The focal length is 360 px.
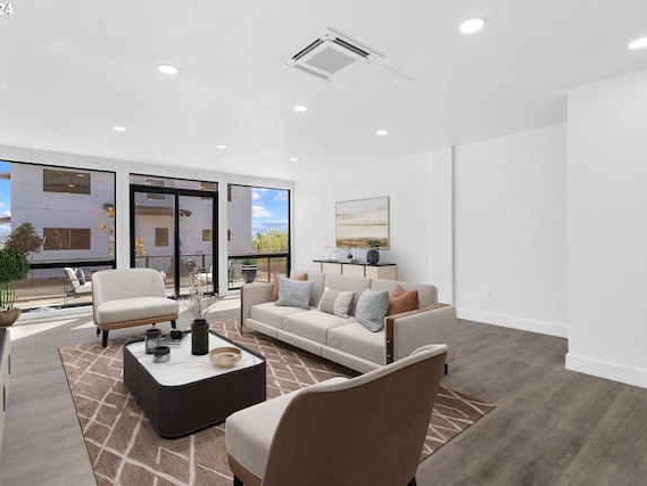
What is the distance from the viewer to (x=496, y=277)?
5020 mm

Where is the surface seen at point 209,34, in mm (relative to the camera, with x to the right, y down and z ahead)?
(-738, -1350, 2349)

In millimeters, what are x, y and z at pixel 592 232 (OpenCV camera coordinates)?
(2390, -91, 3196)

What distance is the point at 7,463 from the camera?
202cm

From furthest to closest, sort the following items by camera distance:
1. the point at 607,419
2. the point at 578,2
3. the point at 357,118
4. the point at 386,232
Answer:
the point at 386,232
the point at 357,118
the point at 607,419
the point at 578,2

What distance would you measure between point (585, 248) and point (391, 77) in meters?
2.29

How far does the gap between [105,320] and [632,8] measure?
518 cm

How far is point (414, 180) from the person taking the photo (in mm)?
6090

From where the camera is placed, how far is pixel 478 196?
5216 mm

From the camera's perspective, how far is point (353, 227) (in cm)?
716

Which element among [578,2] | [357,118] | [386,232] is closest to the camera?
[578,2]

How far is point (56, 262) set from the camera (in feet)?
18.6

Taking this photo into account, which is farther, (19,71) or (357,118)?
(357,118)

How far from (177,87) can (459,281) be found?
4.50 meters

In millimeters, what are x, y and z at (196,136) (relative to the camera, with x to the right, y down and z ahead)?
(-1662, -1395, 4726)

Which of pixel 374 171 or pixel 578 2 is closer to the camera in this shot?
pixel 578 2

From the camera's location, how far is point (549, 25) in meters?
2.30

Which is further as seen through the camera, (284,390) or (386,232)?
(386,232)

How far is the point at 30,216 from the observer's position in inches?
220

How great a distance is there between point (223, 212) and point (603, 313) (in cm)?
640

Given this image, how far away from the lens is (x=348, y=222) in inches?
285

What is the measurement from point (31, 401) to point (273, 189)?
6.31 m

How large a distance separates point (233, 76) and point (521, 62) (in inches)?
89.4
